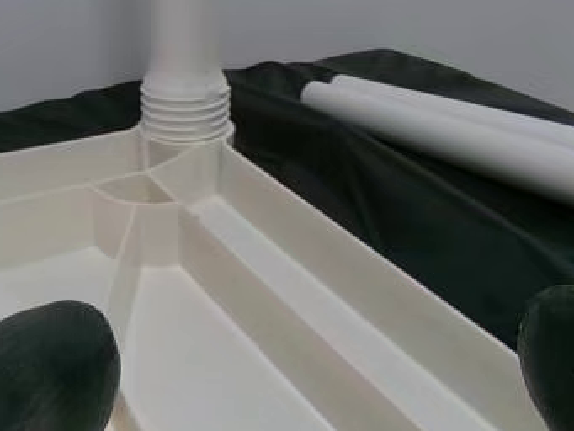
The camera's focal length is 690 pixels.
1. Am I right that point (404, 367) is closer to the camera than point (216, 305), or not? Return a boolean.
True
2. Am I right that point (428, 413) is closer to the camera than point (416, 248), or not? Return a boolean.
True
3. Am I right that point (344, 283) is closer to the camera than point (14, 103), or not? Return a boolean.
True
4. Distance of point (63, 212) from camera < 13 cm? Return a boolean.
False
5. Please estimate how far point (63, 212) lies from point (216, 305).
Roughly 9.0 cm
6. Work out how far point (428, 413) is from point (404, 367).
Roughly 2.6 cm
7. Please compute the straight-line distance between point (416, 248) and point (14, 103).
Roughly 29.3 cm
